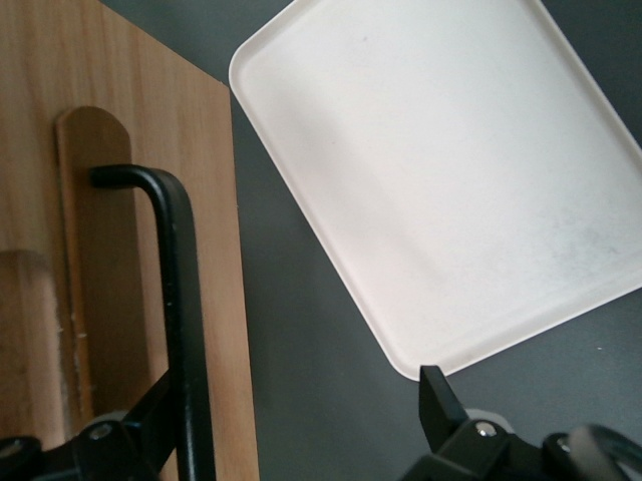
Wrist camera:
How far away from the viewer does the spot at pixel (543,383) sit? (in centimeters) I'd estimate 35.0 centimeters.
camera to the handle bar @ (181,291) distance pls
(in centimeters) The handle bar @ (181,291) sits about 12.1 centimeters away.
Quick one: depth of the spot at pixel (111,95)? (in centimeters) Close to 15.4 centimeters.
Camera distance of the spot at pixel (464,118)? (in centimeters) It's 35.1 centimeters away.
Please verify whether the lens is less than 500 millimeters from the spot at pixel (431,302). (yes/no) Yes.
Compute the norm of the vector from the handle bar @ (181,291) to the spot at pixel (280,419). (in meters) About 0.357 meters apart.
